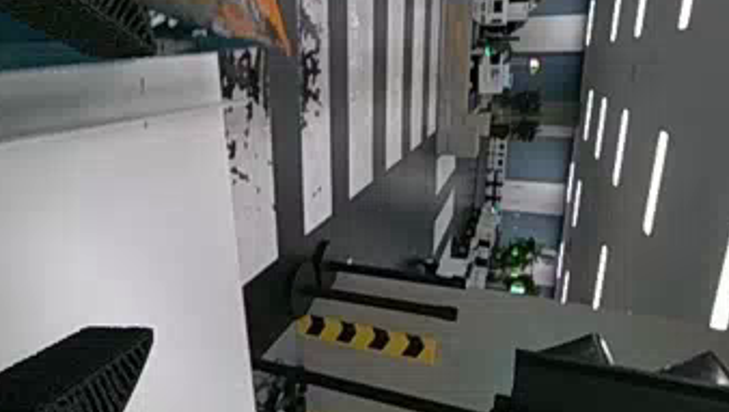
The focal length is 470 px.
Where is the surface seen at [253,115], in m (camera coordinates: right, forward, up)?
(-0.498, 2.050, 0.406)

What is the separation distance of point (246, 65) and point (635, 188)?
642.5cm

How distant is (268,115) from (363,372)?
152.1 cm

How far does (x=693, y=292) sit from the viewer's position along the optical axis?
441.4 cm

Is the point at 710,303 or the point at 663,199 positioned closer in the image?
the point at 710,303

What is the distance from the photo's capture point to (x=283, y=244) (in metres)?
2.46

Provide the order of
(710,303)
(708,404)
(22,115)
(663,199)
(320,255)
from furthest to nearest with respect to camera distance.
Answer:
(663,199) > (710,303) > (320,255) > (708,404) > (22,115)

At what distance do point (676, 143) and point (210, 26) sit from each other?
6054 millimetres

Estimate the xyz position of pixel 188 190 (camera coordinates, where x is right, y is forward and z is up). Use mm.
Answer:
(-215, 556, 18)

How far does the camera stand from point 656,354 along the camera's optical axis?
249.0 centimetres

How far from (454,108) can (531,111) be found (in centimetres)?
822.9

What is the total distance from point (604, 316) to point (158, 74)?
296.7 cm

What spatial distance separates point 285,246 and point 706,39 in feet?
15.22

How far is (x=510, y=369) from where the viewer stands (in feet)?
7.89

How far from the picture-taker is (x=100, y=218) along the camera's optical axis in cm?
43.8

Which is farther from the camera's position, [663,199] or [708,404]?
[663,199]

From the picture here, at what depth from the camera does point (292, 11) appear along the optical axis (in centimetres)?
226.6

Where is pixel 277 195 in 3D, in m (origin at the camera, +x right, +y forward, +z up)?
(-0.443, 2.335, 0.055)

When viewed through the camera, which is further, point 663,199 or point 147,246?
point 663,199

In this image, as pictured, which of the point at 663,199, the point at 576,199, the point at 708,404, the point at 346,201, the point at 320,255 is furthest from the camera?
the point at 576,199

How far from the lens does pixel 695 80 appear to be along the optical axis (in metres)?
4.84

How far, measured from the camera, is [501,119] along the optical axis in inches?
568.21

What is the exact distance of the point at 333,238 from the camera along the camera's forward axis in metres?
3.15
